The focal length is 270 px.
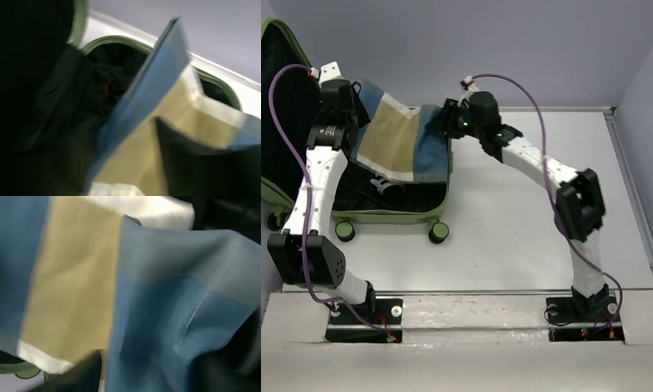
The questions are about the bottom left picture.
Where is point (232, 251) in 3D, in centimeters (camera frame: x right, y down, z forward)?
(4.1, -1.7, 10.6)

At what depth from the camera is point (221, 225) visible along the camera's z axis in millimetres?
402

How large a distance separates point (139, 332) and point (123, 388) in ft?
0.091

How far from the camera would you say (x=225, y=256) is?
10.7 cm

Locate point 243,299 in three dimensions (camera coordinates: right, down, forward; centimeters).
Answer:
(4.7, 0.2, 11.0)

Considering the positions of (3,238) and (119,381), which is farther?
(3,238)

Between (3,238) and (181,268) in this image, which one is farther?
(3,238)

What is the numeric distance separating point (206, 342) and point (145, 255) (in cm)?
4.5

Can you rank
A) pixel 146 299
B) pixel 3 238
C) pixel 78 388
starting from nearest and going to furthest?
pixel 78 388 → pixel 146 299 → pixel 3 238

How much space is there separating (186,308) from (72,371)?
0.172 feet

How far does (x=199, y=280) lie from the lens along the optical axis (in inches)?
4.45

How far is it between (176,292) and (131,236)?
30 millimetres

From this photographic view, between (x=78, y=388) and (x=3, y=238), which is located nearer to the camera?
(x=78, y=388)

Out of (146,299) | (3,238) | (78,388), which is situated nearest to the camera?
(78,388)

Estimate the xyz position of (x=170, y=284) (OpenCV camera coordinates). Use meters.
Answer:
(0.017, -0.004, 0.117)

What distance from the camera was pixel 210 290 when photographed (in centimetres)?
10.8

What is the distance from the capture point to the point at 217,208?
15.91 inches

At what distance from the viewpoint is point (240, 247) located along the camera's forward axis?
0.106 metres

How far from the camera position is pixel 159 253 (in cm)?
11.0

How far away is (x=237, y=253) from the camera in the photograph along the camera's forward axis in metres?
0.106

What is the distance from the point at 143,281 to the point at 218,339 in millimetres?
41

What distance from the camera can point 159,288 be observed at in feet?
0.386
